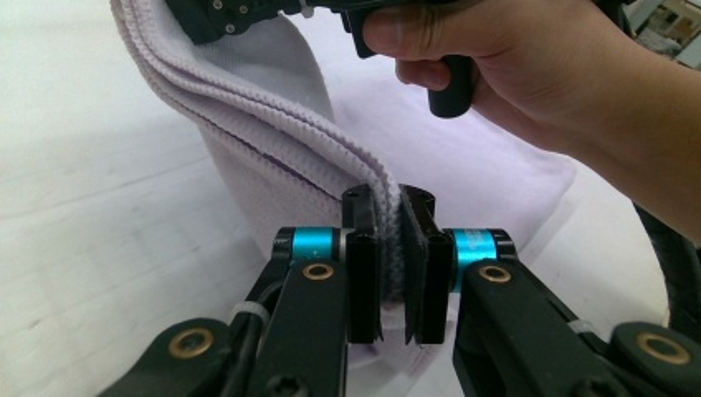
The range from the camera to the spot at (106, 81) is 24.6cm.
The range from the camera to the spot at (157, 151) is 22.0cm.
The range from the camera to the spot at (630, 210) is 35.8cm.
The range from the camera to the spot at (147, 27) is 11.6cm.
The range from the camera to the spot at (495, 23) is 13.1cm.
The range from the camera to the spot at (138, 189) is 19.9cm.
